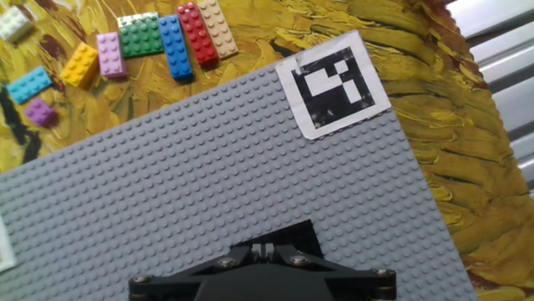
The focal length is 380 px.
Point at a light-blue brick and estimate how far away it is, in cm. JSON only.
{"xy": [30, 85], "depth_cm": 29.4}
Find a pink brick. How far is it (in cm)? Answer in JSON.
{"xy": [109, 54], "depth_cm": 28.8}
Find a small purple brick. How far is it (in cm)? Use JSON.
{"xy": [41, 112], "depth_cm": 28.5}
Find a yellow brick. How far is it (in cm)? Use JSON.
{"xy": [81, 64], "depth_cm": 28.8}
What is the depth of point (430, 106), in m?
0.289
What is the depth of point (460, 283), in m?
0.276
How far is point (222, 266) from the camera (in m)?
0.126
